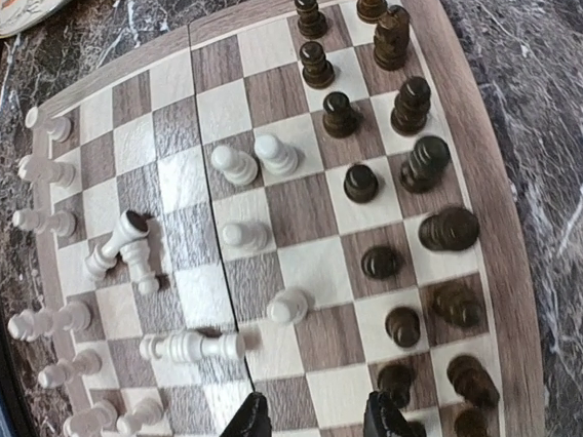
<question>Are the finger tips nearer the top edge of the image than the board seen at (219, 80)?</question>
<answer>no</answer>
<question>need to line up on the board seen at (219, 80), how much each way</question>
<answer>left by 53 millimeters; up by 85 millimeters</answer>
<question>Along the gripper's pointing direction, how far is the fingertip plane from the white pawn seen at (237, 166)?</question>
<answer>83 millimeters</answer>
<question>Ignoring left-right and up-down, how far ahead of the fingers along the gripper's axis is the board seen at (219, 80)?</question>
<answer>129 millimeters</answer>
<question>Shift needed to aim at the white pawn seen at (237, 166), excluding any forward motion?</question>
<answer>left by 34 millimeters; up by 48 millimeters</answer>
